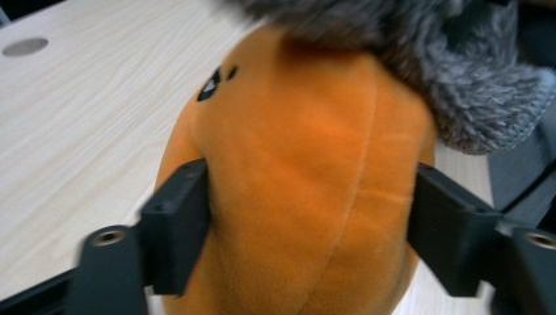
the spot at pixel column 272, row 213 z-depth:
74 millimetres
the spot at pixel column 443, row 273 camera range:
72 millimetres
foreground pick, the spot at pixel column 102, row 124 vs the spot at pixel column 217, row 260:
the spot at pixel column 217, row 260
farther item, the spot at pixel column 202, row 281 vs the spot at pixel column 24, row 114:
the spot at pixel column 24, row 114
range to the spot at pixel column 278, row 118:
78 millimetres
